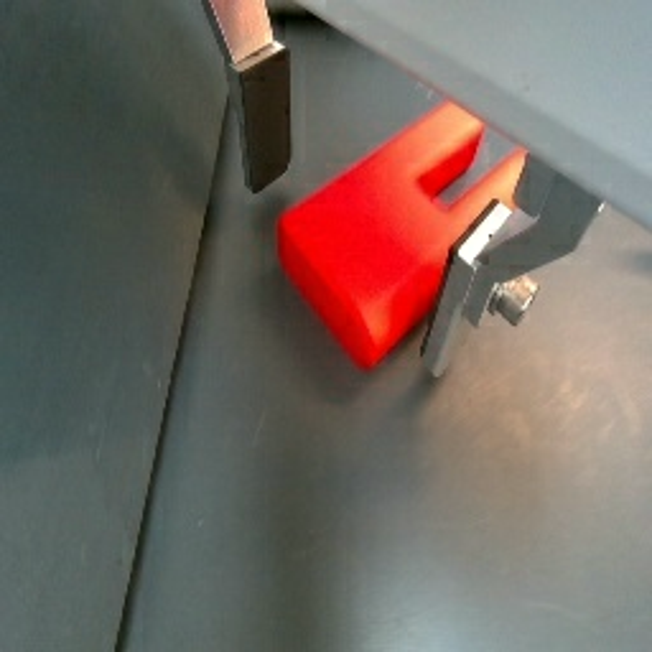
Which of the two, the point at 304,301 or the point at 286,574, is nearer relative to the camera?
the point at 286,574

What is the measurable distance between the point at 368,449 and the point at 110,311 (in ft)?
0.27

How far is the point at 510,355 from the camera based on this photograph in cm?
14.4

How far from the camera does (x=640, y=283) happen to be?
6.38 inches

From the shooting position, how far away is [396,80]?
0.22 metres

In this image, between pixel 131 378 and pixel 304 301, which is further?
pixel 304 301

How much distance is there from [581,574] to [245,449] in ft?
0.33

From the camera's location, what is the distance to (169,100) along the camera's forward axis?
0.16m

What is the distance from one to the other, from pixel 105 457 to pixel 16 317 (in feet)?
0.11

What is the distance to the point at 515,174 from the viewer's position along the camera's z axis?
0.16 m

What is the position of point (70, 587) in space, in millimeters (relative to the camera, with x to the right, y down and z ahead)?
(-56, 44, 89)

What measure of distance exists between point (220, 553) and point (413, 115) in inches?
7.08

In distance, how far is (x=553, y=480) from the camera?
0.12 meters

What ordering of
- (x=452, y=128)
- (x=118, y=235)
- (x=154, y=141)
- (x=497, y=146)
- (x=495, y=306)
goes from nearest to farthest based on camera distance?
(x=495, y=306) < (x=118, y=235) < (x=154, y=141) < (x=452, y=128) < (x=497, y=146)

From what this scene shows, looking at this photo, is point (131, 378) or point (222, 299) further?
point (222, 299)

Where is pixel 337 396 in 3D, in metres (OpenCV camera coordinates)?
(0.006, 0.017, 0.133)

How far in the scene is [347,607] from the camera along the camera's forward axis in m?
0.10

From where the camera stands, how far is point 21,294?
9.6 cm

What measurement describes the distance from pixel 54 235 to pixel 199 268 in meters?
0.05

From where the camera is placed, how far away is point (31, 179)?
0.345 feet

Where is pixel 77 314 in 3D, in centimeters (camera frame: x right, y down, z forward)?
(-6.4, -0.3, 10.6)

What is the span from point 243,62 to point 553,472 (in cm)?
14.2

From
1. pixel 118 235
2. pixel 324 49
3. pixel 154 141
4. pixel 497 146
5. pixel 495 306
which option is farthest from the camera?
pixel 324 49
